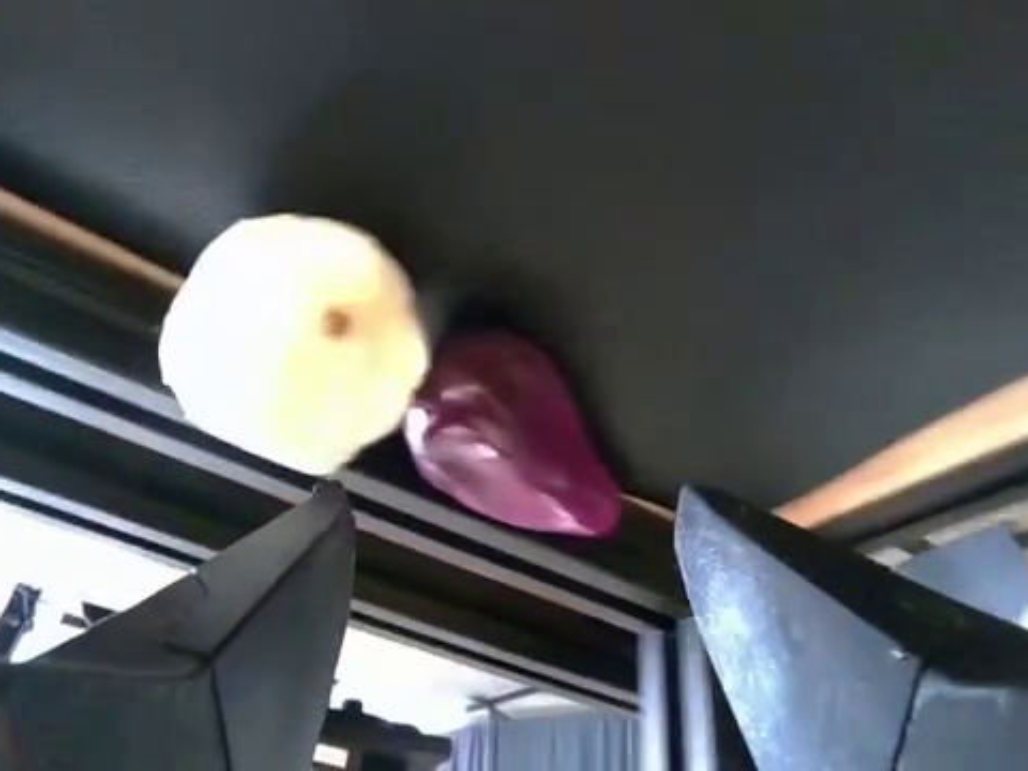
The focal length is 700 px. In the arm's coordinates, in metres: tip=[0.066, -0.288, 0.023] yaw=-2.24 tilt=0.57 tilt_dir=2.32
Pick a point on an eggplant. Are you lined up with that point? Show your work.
Eggplant: at (512, 437)
Going straight down, the gripper lands at: (525, 388)
Gap right in the image ≈ -0.002 m
Gap up in the image ≈ -0.007 m
Image right, in the arm's axes = (cos(yaw), sin(yaw)) = (cos(-2.24), sin(-2.24)) = (-0.620, -0.784)
Image up, in the arm's axes = (-sin(yaw), cos(yaw)) = (0.784, -0.620)
Move = gap right × image right + gap up × image up = -0.002 × (-0.620, -0.784) + (-0.007) × (0.784, -0.620) = (-0.004, 0.006) m
Target = tip + move = (0.066, -0.288) + (-0.004, 0.006) = (0.062, -0.282) m
Distance to move = √((-0.004)² + 0.006²) = 0.007 m
Lined up (within 0.02 m)? 0.007 < 0.02, so yes
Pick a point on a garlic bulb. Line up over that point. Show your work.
Garlic bulb: at (292, 339)
Going straight down, the gripper lands at: (525, 388)
Gap right in the image ≈ -0.036 m
Gap up in the image ≈ 0.023 m
Image right, in the arm's axes = (cos(yaw), sin(yaw)) = (cos(-2.24), sin(-2.24)) = (-0.620, -0.784)
Image up, in the arm's axes = (-sin(yaw), cos(yaw)) = (0.784, -0.620)
Move = gap right × image right + gap up × image up = -0.036 × (-0.620, -0.784) + 0.023 × (0.784, -0.620) = (0.040, 0.014) m
Target = tip + move = (0.066, -0.288) + (0.040, 0.014) = (0.106, -0.274) m
Distance to move = √(0.040² + 0.014²) = 0.042 m
Lined up before the move (within 0.02 m)? 0.042 ≥ 0.02, so no
